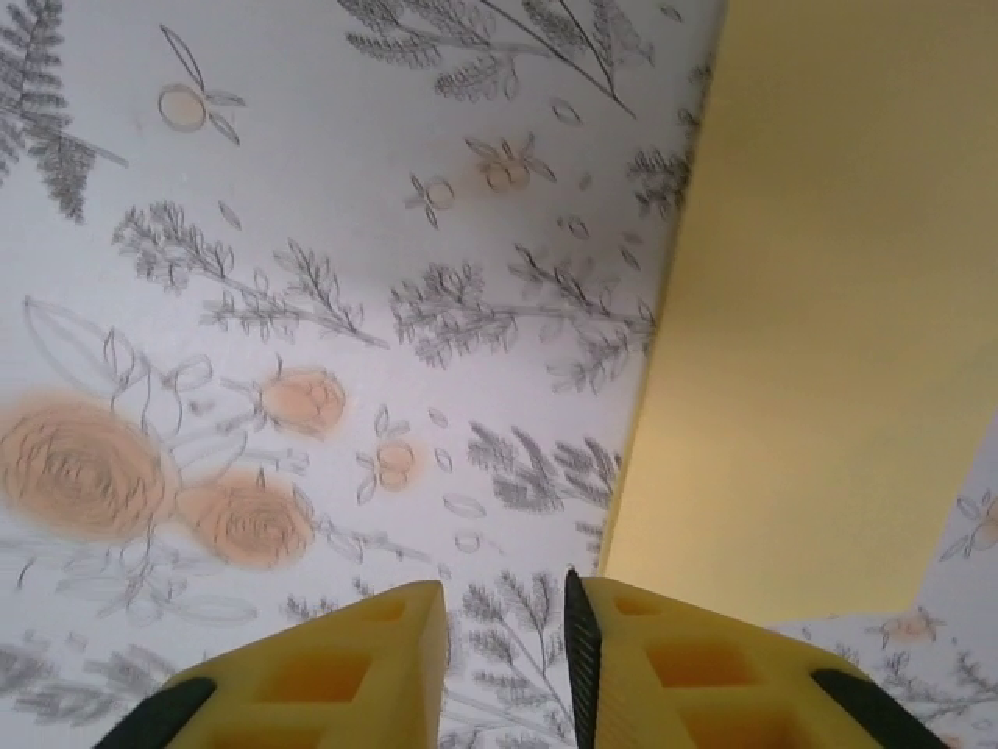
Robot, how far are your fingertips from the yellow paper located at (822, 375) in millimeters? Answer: 106 millimeters from the fingertips.
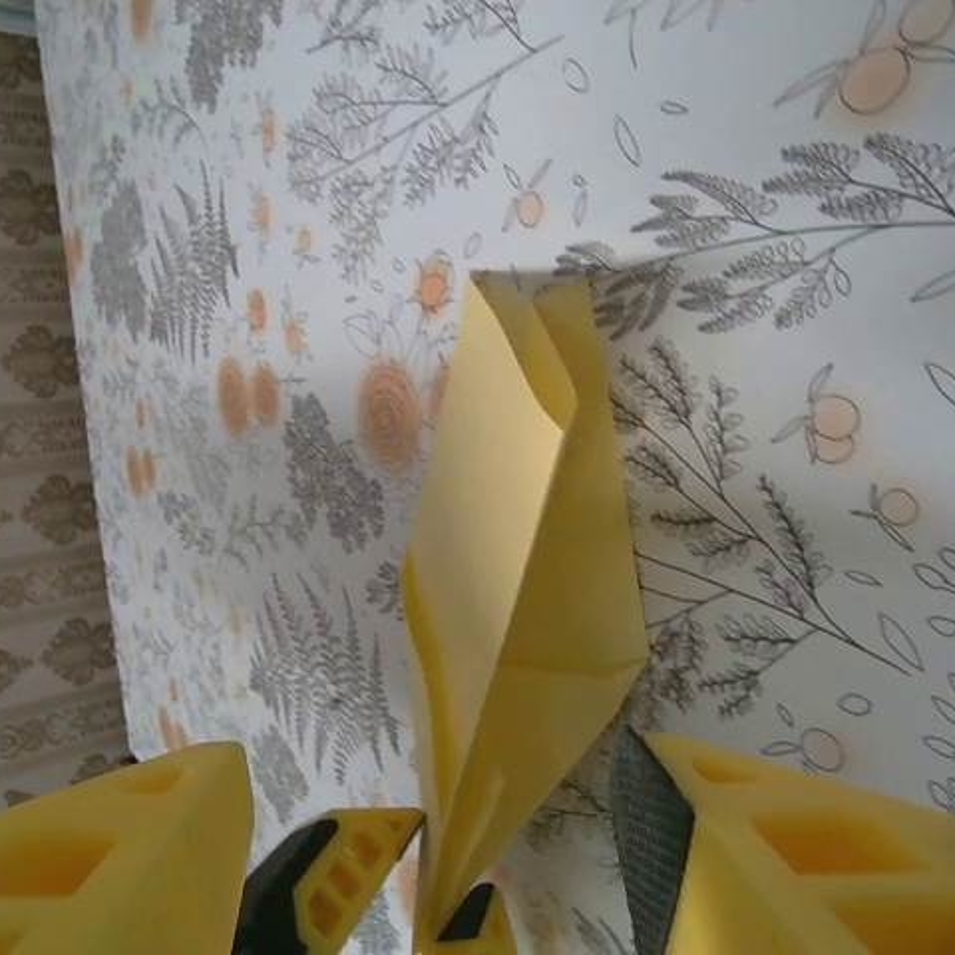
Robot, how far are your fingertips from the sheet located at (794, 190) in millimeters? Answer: 129 millimeters from the fingertips.
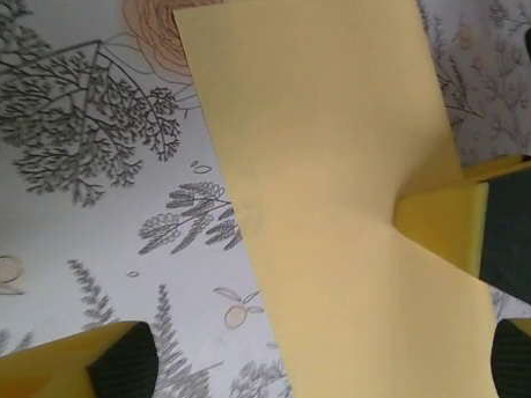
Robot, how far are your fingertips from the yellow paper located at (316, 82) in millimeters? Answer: 108 millimeters from the fingertips.
